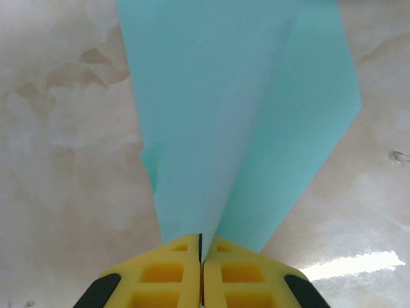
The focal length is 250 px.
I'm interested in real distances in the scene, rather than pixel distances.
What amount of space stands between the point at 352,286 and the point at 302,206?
0.039 metres

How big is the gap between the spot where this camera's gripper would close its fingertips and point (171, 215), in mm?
25

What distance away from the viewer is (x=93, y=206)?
11.7cm

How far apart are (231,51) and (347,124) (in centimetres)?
5.9

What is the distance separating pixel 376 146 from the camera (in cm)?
10.5

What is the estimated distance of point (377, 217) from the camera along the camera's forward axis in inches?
4.12

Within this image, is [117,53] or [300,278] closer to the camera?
[300,278]

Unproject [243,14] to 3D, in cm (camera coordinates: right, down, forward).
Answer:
(1.9, -6.3, 11.2)

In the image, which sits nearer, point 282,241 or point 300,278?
point 300,278

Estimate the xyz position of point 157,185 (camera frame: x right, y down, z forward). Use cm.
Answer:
(-2.0, 1.3, 11.4)

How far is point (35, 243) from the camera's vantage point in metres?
0.119

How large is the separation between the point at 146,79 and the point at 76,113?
3.7cm

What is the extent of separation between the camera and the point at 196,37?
11.4 cm

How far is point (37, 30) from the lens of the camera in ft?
0.398

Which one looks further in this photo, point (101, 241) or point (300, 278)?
point (101, 241)

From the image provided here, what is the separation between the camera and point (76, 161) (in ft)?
0.386

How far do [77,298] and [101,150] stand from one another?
70mm

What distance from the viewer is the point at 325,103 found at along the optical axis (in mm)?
108

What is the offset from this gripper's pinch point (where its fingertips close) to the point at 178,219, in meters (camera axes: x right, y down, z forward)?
(-0.011, -0.006, 0.019)

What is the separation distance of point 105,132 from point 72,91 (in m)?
0.026

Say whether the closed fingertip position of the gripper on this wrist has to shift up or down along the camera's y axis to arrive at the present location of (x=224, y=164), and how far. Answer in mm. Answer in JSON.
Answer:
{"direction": "up", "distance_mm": 31}

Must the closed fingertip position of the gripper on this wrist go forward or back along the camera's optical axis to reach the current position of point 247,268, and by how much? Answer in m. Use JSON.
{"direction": "back", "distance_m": 0.023}

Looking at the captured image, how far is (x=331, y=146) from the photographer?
0.107 metres

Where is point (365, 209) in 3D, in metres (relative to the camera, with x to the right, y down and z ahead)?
(0.069, 0.022, 0.105)

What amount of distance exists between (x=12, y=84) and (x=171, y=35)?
8.1 cm
